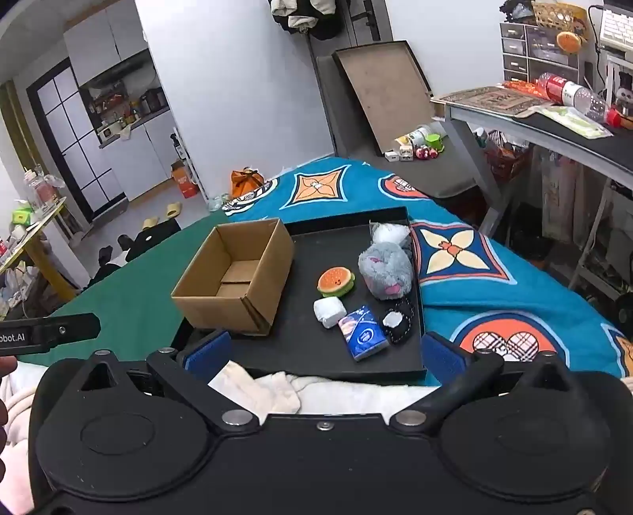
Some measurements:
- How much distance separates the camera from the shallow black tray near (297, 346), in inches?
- approx. 17.2 inches
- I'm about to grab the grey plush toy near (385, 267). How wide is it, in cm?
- approx. 7.4 centimeters
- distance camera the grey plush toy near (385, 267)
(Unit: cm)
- approx. 43.2 centimeters
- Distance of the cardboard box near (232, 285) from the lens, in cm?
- approx. 56.9 centimeters
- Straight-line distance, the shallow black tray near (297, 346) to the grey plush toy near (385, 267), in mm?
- approx. 178 millimeters
